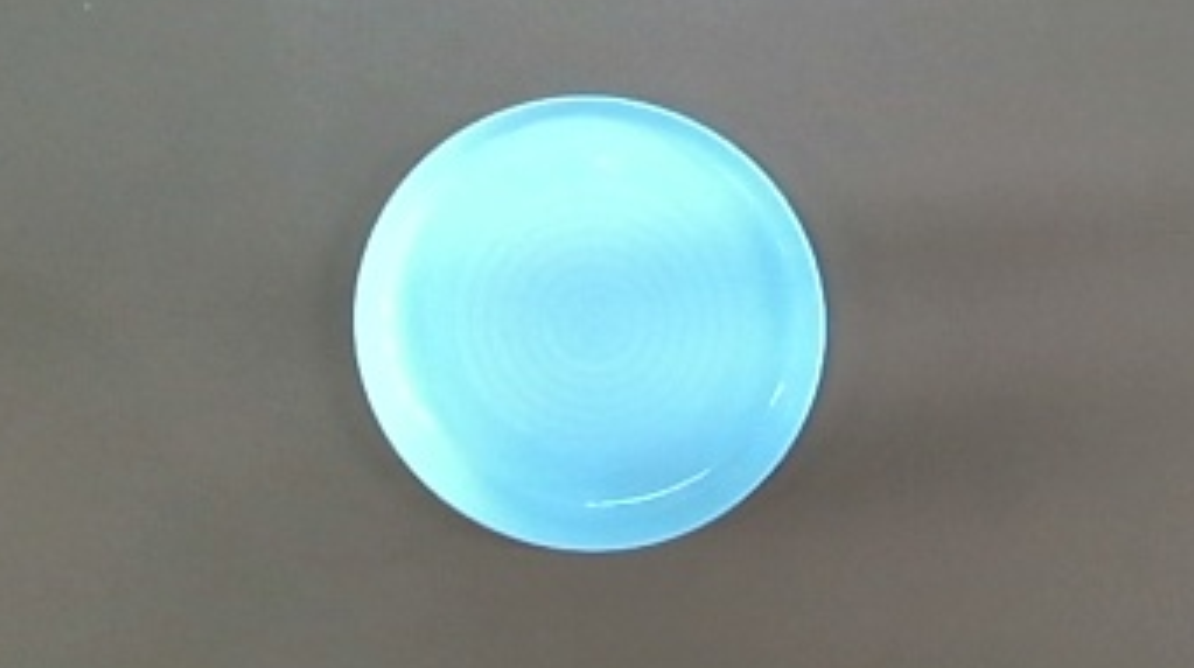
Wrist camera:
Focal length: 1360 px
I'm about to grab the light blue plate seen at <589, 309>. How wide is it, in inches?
7.3 in
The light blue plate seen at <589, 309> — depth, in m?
0.550 m
